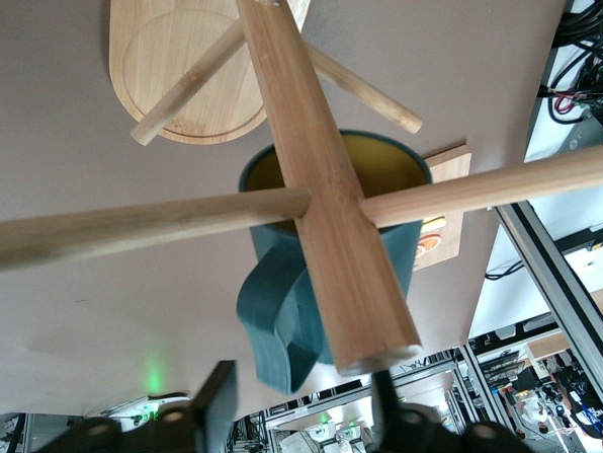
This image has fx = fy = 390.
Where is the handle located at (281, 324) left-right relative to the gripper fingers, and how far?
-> Left 7 mm.
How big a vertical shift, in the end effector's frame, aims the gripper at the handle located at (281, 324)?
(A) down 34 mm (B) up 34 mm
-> (B)
